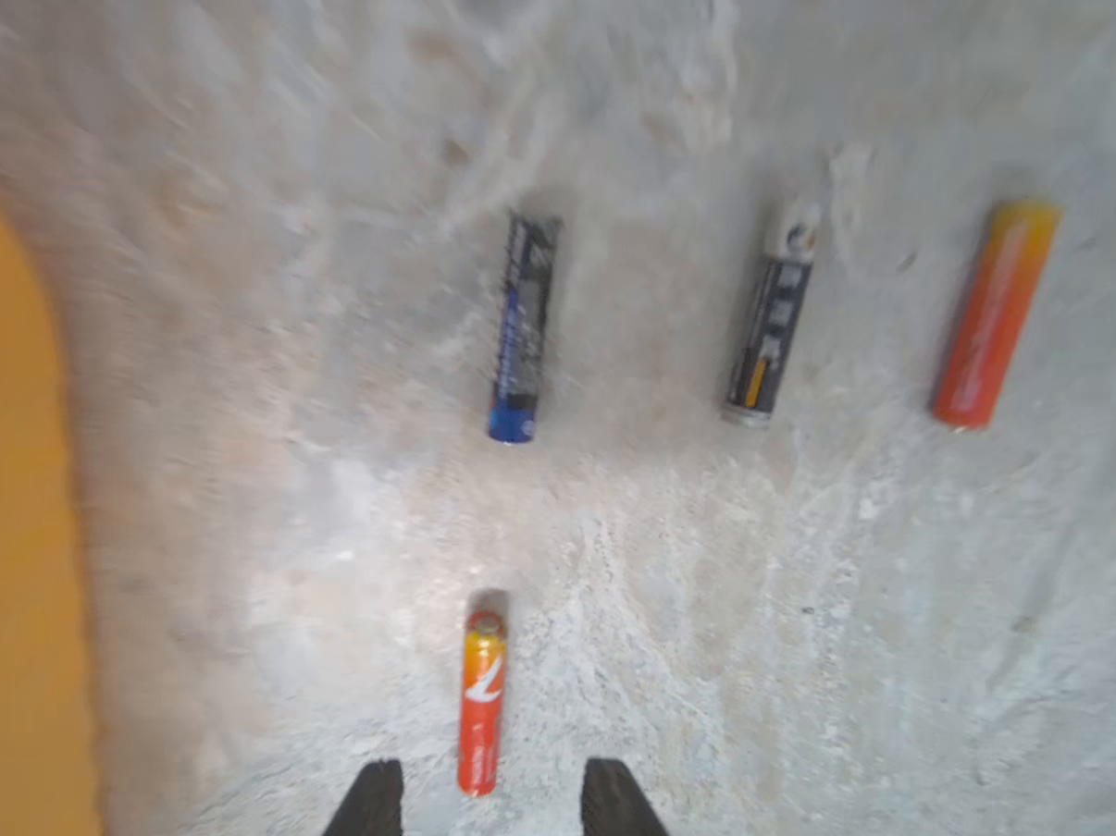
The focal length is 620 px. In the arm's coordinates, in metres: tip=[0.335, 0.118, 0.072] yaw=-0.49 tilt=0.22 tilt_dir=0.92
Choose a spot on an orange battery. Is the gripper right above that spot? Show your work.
Orange battery: at (480, 701)
Going straight down, the gripper lands at: (487, 589)
Error right in the image ≈ -0.003 m
Error up in the image ≈ -0.023 m
Image right, in the arm's axes = (cos(yaw), sin(yaw)) = (cos(-0.49), sin(-0.49)) = (0.882, -0.471)
Image up, in the arm's axes = (-sin(yaw), cos(yaw)) = (0.471, 0.882)
Move = error right · image right + error up · image up = -0.003 · (0.882, -0.471) + (-0.023) · (0.471, 0.882) = (-0.013, -0.019) m
Target = tip + move = (0.335, 0.118) + (-0.013, -0.019) = (0.322, 0.099) m
Length of the move = √((-0.013)² + (-0.019)²) = 0.023 m
Lined up (within 0.02 m)? 0.023 ≥ 0.02, so no
